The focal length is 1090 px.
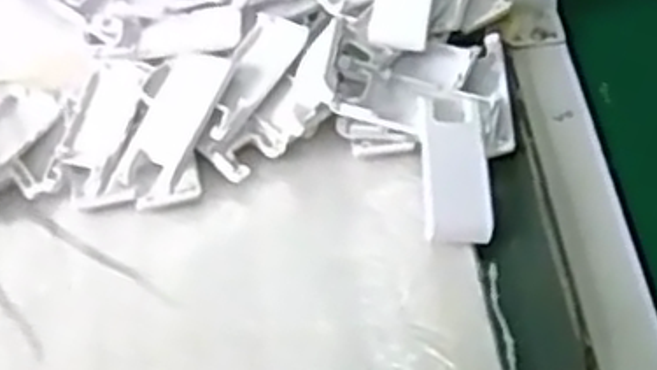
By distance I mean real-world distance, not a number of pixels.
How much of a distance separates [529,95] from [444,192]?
117 mm

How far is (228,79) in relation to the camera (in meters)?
0.717

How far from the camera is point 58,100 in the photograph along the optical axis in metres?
0.735

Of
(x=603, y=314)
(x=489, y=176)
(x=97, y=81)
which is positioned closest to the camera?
(x=603, y=314)

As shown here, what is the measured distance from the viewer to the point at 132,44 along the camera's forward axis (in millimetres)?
755

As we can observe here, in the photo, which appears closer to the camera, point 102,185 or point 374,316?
point 374,316

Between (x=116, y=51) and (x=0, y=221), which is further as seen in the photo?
(x=116, y=51)

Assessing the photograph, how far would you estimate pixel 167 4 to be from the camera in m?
0.756

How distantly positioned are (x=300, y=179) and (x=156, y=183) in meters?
0.089

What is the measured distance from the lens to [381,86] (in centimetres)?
68.9

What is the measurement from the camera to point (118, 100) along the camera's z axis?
0.723 m

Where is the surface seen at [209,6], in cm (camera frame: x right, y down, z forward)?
(-8.0, -12.1, 74.6)

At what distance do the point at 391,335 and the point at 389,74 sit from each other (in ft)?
0.586

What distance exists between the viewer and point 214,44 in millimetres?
734

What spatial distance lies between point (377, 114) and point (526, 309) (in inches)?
6.17

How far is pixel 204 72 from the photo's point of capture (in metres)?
0.721

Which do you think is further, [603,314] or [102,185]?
[102,185]

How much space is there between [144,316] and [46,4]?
0.963 feet

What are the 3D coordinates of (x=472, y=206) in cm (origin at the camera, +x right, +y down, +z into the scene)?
(8.7, 1.3, 65.0)

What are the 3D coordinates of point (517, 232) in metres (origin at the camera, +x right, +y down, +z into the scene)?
(0.113, 0.028, 0.645)

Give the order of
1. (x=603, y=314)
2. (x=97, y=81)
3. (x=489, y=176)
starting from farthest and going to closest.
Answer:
(x=97, y=81) > (x=489, y=176) > (x=603, y=314)

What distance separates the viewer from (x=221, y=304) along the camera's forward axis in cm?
63.0

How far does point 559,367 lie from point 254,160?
0.235 meters
